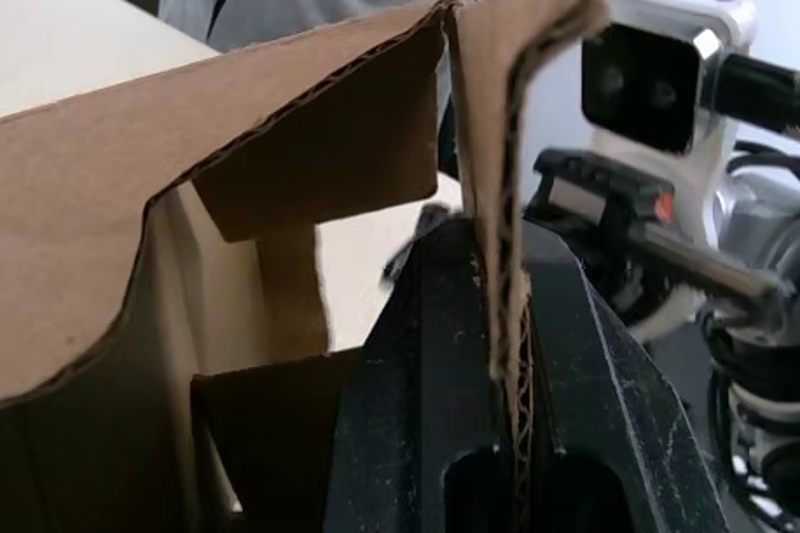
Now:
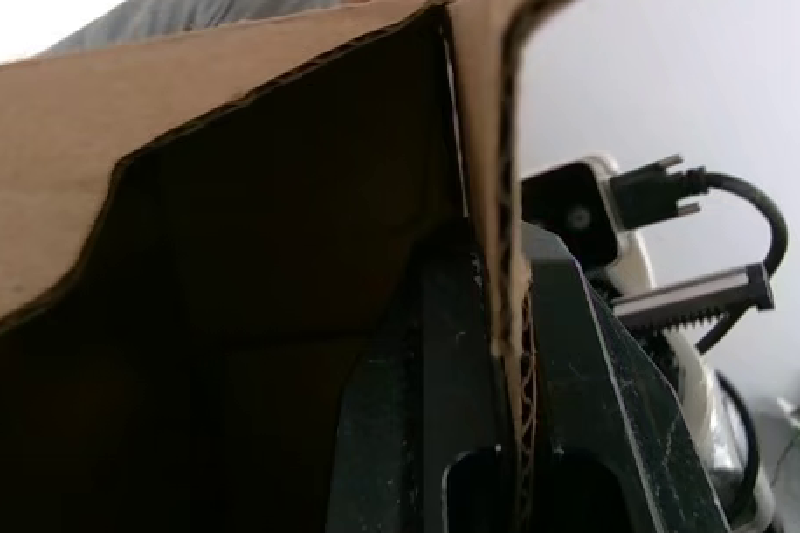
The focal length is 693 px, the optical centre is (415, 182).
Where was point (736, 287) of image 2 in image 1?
moved
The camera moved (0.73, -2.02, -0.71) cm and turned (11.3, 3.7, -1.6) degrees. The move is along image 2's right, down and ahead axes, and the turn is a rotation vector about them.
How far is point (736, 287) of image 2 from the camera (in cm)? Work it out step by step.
Match in image 1: it moved, so can't triangulate
Estimated depth ≈ 19.2 cm
